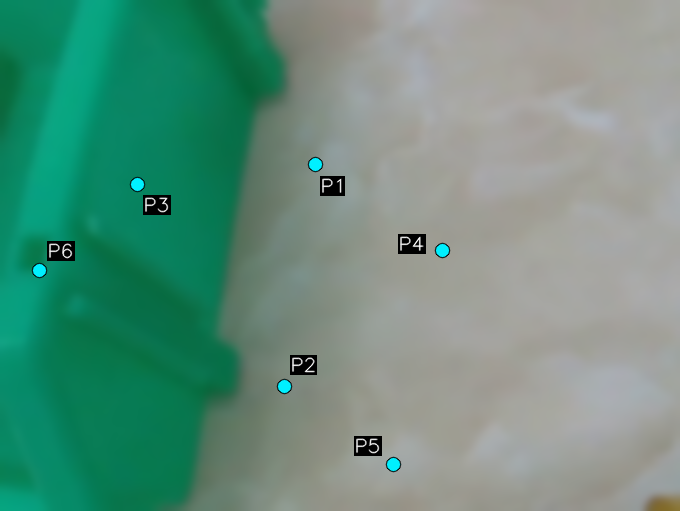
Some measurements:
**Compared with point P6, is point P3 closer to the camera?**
nope

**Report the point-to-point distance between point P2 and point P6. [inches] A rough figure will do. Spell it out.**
three inches

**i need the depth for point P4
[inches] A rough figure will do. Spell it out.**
seven inches

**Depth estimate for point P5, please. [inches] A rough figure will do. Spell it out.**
six inches

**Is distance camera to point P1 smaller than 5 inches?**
nope

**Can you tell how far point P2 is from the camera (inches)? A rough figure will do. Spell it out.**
seven inches

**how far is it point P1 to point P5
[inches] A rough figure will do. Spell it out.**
three inches

